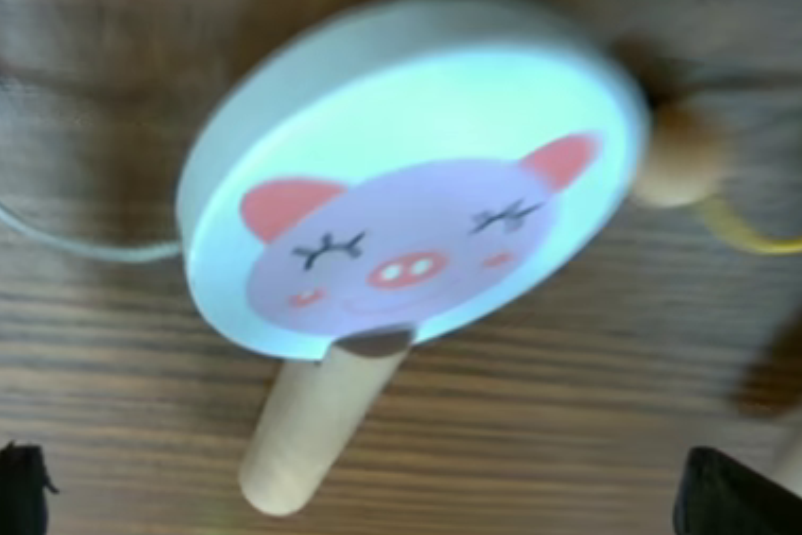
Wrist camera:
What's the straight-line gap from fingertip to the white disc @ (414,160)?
0.053 m
